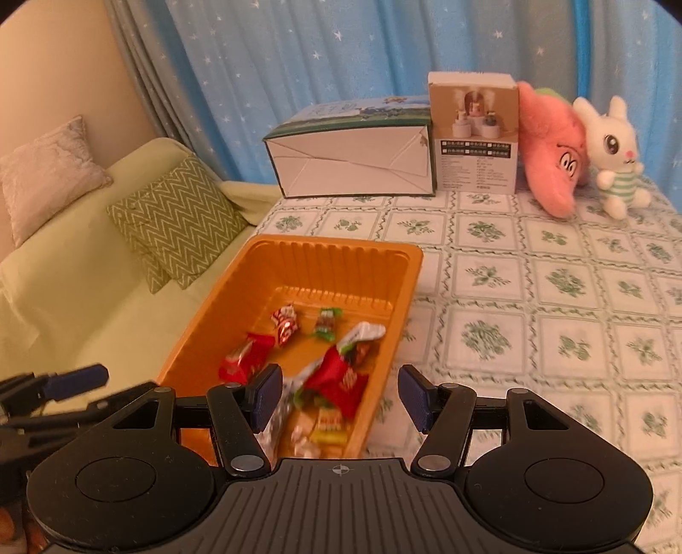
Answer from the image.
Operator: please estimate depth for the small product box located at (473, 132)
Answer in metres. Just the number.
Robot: 0.394
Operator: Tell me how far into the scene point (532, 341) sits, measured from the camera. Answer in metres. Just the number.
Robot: 0.281
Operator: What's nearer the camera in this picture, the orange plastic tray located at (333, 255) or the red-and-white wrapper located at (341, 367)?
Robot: red-and-white wrapper
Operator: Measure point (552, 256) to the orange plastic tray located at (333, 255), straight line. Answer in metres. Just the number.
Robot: 0.279
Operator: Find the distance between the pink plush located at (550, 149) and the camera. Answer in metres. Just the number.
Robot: 0.371
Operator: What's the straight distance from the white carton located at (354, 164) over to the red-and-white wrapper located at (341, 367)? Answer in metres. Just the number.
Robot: 0.345
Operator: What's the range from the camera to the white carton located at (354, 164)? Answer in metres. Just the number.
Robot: 0.478
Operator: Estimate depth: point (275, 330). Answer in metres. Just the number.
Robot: 0.353
